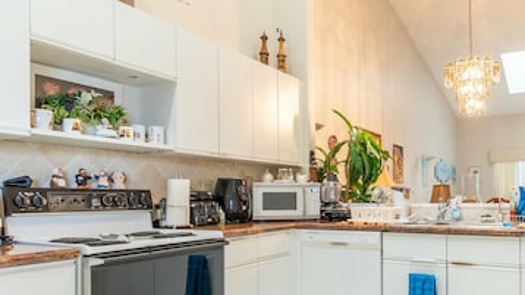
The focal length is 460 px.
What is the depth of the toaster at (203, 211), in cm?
297.3
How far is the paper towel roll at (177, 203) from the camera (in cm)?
272.5
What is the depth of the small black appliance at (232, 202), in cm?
322.5
